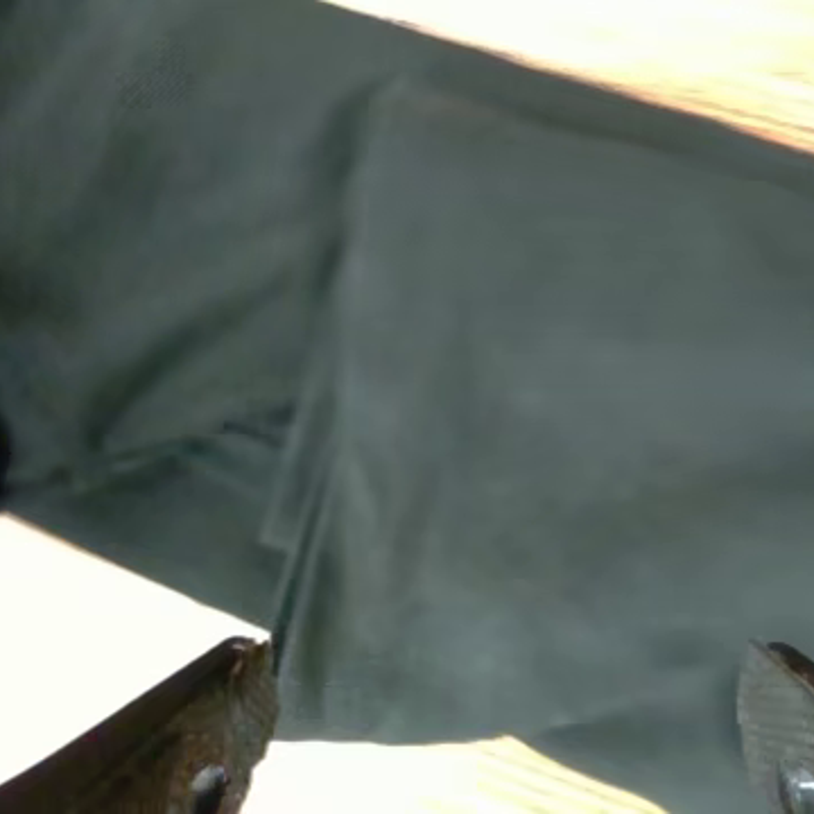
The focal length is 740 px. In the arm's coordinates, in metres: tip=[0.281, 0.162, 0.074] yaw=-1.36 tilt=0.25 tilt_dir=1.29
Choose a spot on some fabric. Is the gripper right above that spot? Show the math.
Fabric: pixel (555, 394)
Spot straight below the gripper: (590, 438)
Error right in the image: about -0.009 m
Error up in the image: about 0.011 m
Image right, in the arm's axes = (cos(yaw), sin(yaw)) = (cos(-1.36), sin(-1.36)) = (0.209, -0.978)
Image up, in the arm's axes = (-sin(yaw), cos(yaw)) = (0.978, 0.209)
Move = error right * image right + error up * image up = -0.009 * (0.209, -0.978) + 0.011 * (0.978, 0.209) = (0.009, 0.011) m
Target = tip + move = (0.281, 0.162) + (0.009, 0.011) = (0.290, 0.173) m
Distance to move = sqrt(0.009^2 + 0.011^2) = 0.014 m
Lined up (within 0.02 m)? 0.014 < 0.02, so yes
